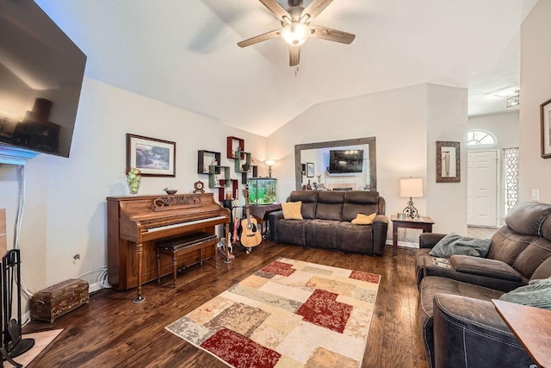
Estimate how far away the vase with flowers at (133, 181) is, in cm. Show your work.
Edge pixels: (132, 167), (136, 194)
Real size ~ 31.5 cm
Size in pixels = sqrt((136 - 132)**2 + (194 - 167)**2) = 27 px
Focal length ~ 220 px
Distance = focal length * real size / size in pixels = 220 * 31.5 / 27 = 256.7 cm
